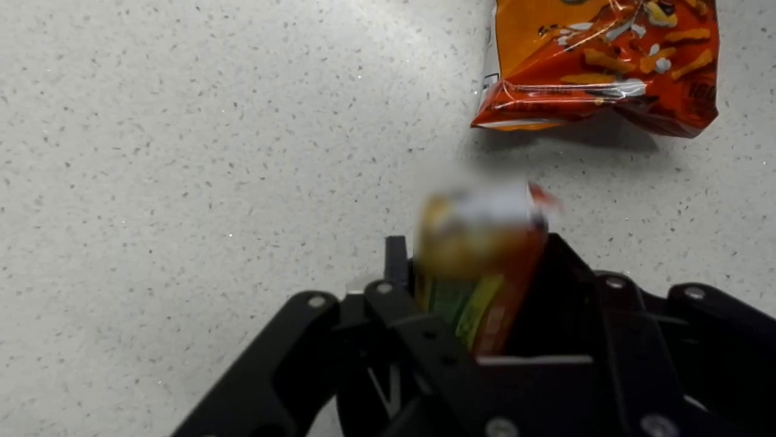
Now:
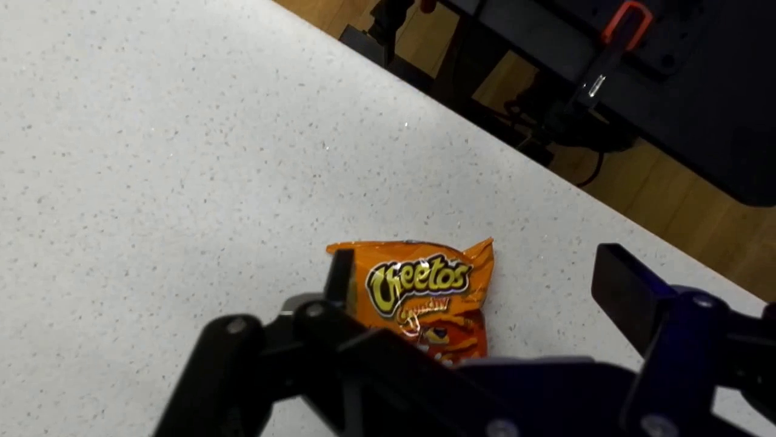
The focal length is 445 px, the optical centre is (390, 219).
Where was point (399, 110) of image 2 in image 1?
out of view
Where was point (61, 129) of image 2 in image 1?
out of view
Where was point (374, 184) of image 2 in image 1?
out of view
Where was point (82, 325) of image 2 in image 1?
[130, 24]
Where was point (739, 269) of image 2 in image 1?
out of view
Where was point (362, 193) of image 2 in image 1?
out of view
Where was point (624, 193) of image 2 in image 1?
hidden
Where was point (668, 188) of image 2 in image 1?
hidden
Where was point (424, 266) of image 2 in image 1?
out of view
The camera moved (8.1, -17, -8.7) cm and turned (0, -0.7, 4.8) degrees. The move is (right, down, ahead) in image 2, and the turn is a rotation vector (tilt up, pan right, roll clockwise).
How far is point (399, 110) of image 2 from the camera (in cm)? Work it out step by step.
In image 1: out of view, so can't triangulate
Estimated depth ≈ 32.4 cm
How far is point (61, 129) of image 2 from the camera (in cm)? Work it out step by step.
In image 1: out of view, so can't triangulate
Estimated depth ≈ 32.2 cm
